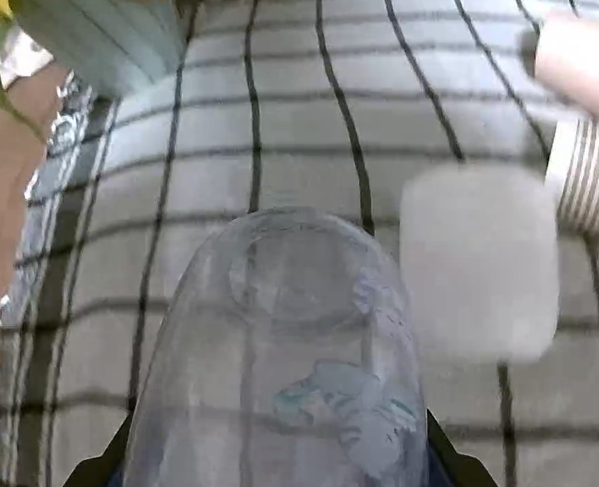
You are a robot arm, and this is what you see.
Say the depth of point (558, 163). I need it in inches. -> The camera is 6.5 in from point (558, 163).
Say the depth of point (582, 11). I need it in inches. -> The camera is 11.3 in from point (582, 11).
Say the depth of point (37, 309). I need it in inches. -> The camera is 9.1 in from point (37, 309).
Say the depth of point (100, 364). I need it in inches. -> The camera is 8.0 in from point (100, 364).
